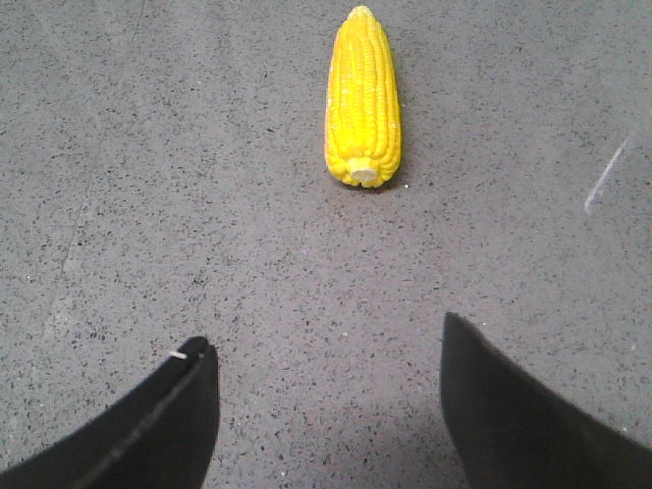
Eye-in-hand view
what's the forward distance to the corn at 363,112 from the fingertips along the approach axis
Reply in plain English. The remaining forward travel before the fingers are even with the corn at 363,112 is 23.4 cm.
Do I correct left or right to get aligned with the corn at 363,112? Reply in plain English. In this image, the corn at 363,112 sits on the gripper's right.
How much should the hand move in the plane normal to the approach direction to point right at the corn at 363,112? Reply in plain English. To center the corn at 363,112 on the tool axis, the gripper moves 2.1 cm right and 3.0 cm up.
